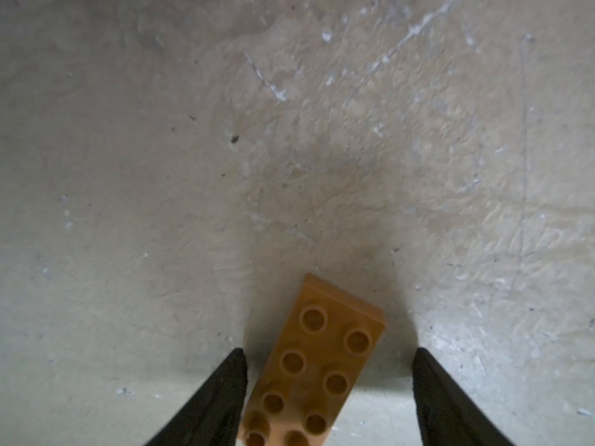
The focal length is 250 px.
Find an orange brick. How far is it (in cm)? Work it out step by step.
Location: (333, 330)
Edge pixels: (269, 356), (349, 393)
Span in pixels = √((349 − 269)² + (393 − 356)²) = 88 px
True span ≈ 3.0 cm
Depth = focal length × true span / span in pixels = 250 × 3.0 / 88 = 8.5 cm
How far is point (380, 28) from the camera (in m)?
0.081
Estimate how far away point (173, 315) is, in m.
0.097
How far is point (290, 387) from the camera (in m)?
0.088
